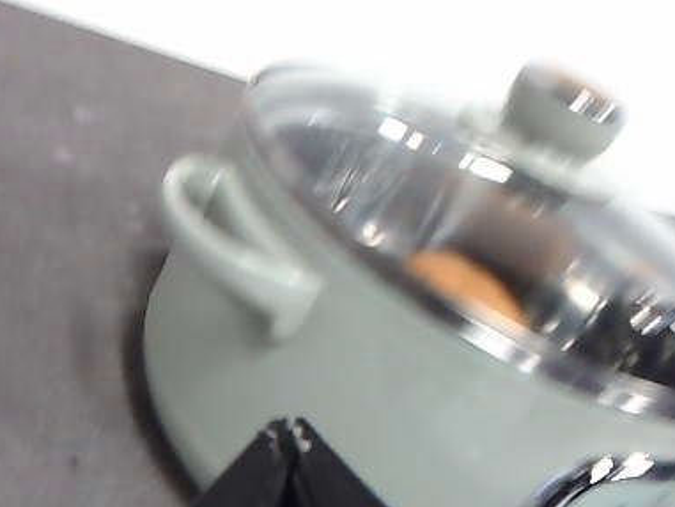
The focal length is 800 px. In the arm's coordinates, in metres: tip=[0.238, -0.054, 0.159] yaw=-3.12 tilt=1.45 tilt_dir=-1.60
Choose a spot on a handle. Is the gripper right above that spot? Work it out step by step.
Handle: at (245, 256)
Spot straight below the gripper: below the picture
Offset right in the picture ≈ -0.003 m
Offset up in the picture ≈ 0.120 m
Picture right, in the arm's axes = (cos(yaw), sin(yaw)) = (cos(-3.12), sin(-3.12)) = (-1.000, -0.022)
Picture up, in the arm's axes = (-sin(yaw), cos(yaw)) = (0.022, -1.000)
Move = offset right × picture right + offset up × picture up = -0.003 × (-1.000, -0.022) + 0.120 × (0.022, -1.000) = (0.006, -0.120) m
Goal = tip + move = (0.238, -0.054) + (0.006, -0.120) = (0.244, -0.174) m
Distance to move = √(0.006² + (-0.120)²) = 0.120 m
Lined up (within 0.02 m)? 0.120 ≥ 0.02, so no
